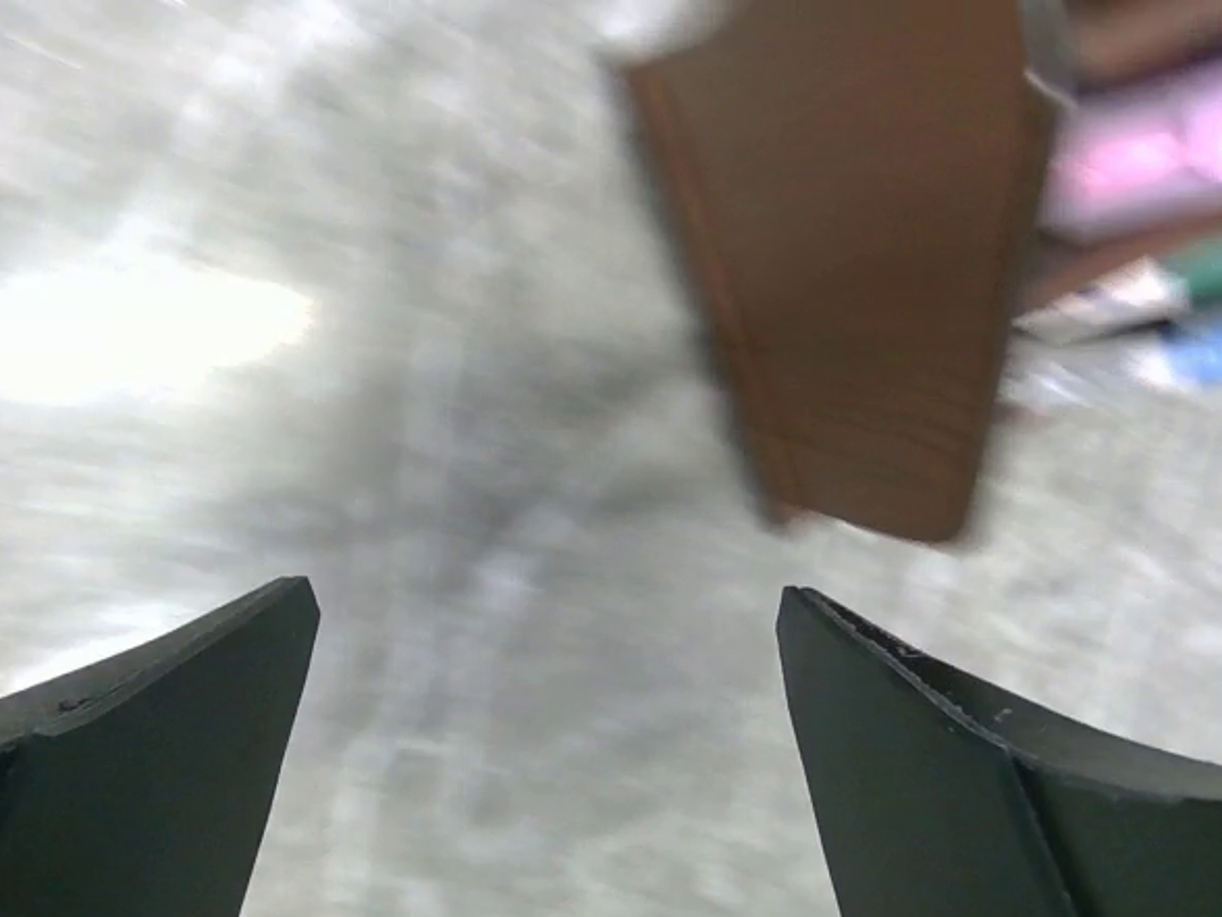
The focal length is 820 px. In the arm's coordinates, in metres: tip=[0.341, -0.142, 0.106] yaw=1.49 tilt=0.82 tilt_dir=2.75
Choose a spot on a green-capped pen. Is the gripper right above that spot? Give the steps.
Green-capped pen: at (1146, 292)
Where the gripper would land: (458, 529)
Gap right in the image ≈ 0.140 m
Gap up in the image ≈ 0.064 m
Image right, in the arm's axes = (cos(yaw), sin(yaw)) = (cos(1.49), sin(1.49)) = (0.081, 0.997)
Image up, in the arm's axes = (-sin(yaw), cos(yaw)) = (-0.997, 0.081)
Move = gap right × image right + gap up × image up = 0.140 × (0.081, 0.997) + 0.064 × (-0.997, 0.081) = (-0.052, 0.145) m
Target = tip + move = (0.341, -0.142) + (-0.052, 0.145) = (0.289, 0.003) m
Length of the move = √((-0.052)² + 0.145²) = 0.154 m
Lined up (within 0.02 m)? 0.154 ≥ 0.02, so no
